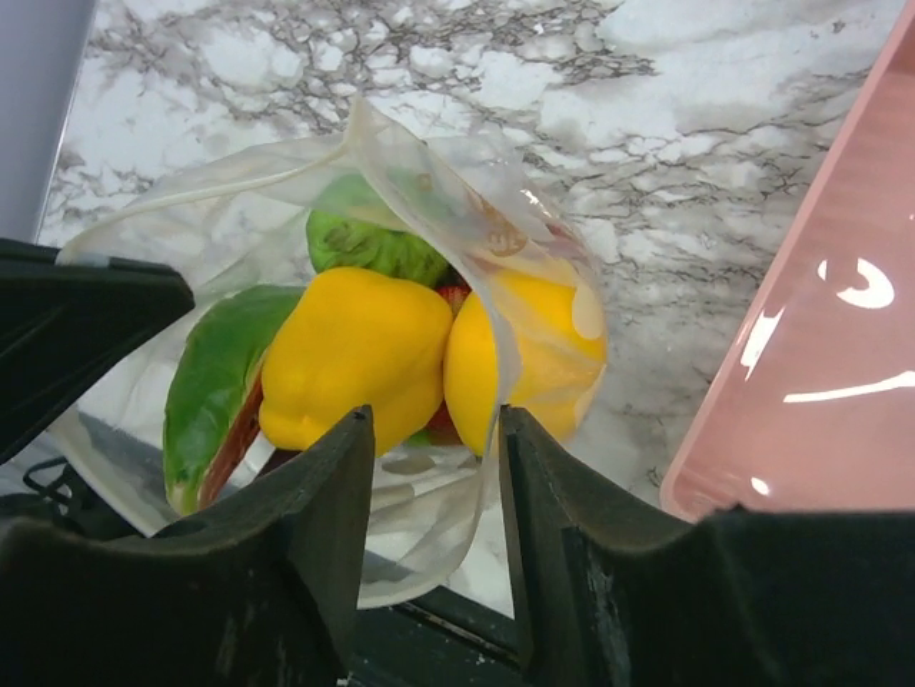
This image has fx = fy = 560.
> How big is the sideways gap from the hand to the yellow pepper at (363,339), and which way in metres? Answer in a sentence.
Relative to the jaws, the side-to-side position of the yellow pepper at (363,339) is 0.030 metres to the left.
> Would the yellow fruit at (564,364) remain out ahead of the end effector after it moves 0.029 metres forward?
yes
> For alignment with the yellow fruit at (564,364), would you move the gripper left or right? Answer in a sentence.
Measured against the claw, the yellow fruit at (564,364) lies right.
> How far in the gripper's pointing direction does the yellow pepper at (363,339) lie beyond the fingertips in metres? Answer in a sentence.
Moving straight along its axis, the tool tip reaches the level of the yellow pepper at (363,339) after 0.055 metres.
